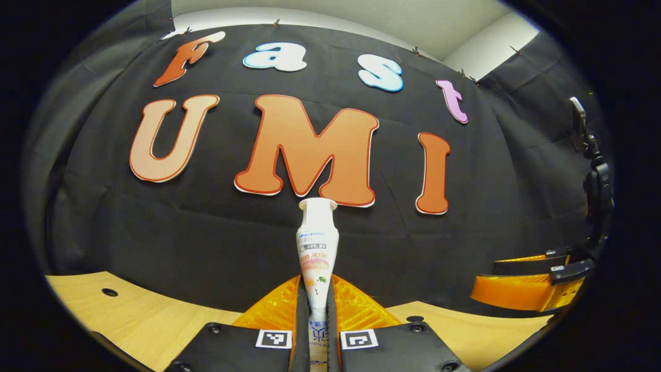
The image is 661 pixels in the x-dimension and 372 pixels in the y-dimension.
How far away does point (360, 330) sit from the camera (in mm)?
66

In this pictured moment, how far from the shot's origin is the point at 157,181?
0.40 m

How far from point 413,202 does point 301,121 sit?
0.46 meters

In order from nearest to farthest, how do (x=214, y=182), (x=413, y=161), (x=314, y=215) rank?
(x=314, y=215), (x=214, y=182), (x=413, y=161)

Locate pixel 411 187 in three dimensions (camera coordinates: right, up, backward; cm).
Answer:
(27.4, -0.5, -61.9)

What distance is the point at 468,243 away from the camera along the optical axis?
674 millimetres

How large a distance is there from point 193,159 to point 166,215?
198 mm

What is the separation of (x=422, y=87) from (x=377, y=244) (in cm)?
78.5

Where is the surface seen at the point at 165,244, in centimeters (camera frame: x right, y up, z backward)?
(-46.2, -19.1, -38.3)

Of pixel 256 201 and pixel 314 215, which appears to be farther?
pixel 256 201

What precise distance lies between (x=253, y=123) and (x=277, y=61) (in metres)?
0.34

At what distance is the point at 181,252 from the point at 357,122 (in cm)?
69.1

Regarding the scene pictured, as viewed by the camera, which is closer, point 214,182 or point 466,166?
point 214,182

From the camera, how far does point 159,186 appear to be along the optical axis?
403 millimetres

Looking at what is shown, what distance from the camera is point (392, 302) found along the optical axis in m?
0.56

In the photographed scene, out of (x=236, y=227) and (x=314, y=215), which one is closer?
(x=314, y=215)

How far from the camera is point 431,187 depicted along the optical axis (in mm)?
642

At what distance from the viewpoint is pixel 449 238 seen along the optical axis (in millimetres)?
647

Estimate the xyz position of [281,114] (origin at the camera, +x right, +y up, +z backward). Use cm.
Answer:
(-14.1, 23.8, -52.7)

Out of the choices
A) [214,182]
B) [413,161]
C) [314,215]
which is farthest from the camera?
[413,161]

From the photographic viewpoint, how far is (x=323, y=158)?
543mm

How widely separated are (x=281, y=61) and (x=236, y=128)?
0.37 metres

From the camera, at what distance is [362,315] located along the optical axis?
0.257ft
